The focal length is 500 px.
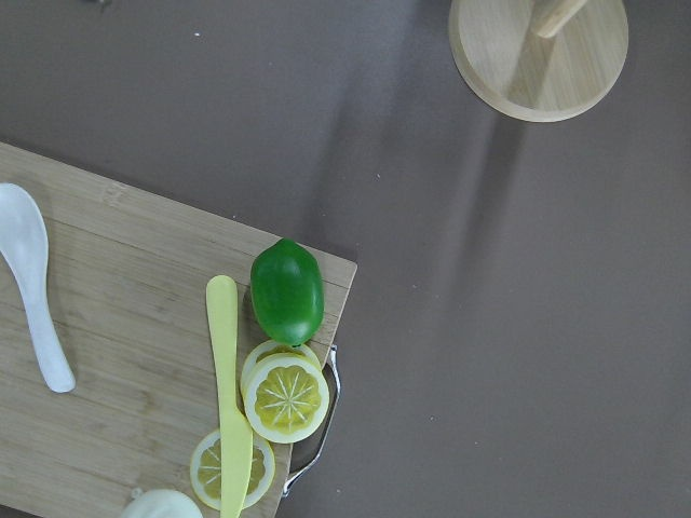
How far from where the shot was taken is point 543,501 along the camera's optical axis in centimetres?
38.3

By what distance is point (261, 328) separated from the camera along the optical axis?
14.29 inches

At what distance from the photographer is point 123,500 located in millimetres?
348

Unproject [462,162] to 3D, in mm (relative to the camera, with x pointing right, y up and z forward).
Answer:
(93, 76, 401)

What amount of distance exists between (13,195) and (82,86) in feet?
0.336

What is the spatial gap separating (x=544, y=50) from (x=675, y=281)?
215 millimetres

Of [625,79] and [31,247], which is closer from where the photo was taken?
[31,247]

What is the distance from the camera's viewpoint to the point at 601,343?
0.397 metres

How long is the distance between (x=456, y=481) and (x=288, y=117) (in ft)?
1.019

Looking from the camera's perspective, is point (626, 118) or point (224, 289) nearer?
point (224, 289)

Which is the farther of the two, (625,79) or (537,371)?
(625,79)

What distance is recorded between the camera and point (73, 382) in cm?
34.9

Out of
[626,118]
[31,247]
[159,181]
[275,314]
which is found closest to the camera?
[275,314]

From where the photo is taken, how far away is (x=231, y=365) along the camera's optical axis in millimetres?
354

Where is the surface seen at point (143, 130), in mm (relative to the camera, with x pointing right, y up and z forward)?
(-157, 98, 386)

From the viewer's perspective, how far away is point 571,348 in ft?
1.295

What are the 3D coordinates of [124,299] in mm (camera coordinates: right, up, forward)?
(-160, -30, 360)

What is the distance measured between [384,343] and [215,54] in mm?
264

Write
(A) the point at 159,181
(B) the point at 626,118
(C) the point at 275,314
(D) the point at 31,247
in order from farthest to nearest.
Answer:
(B) the point at 626,118
(A) the point at 159,181
(D) the point at 31,247
(C) the point at 275,314

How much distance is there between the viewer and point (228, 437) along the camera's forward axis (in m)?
0.348

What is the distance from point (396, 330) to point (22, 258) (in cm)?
27.3

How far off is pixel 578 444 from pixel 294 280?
10.23 inches

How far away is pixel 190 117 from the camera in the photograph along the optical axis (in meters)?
0.389
